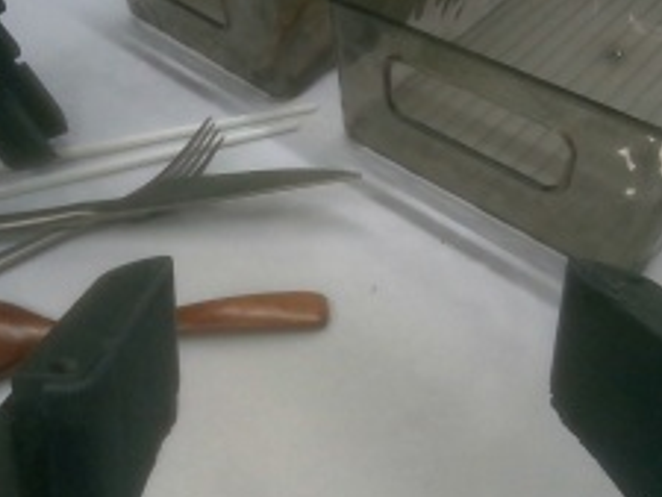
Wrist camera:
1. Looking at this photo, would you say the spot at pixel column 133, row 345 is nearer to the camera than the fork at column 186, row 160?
yes
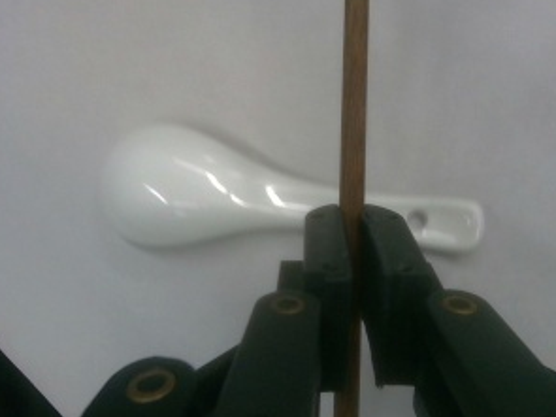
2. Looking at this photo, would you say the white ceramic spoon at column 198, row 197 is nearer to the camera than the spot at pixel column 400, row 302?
no
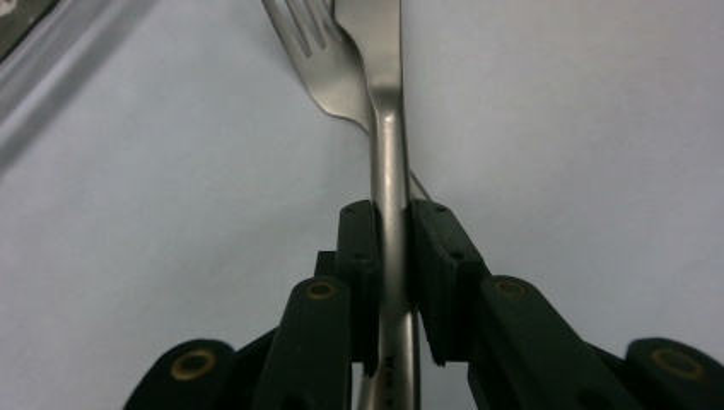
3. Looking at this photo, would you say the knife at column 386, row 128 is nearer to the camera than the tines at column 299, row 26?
yes
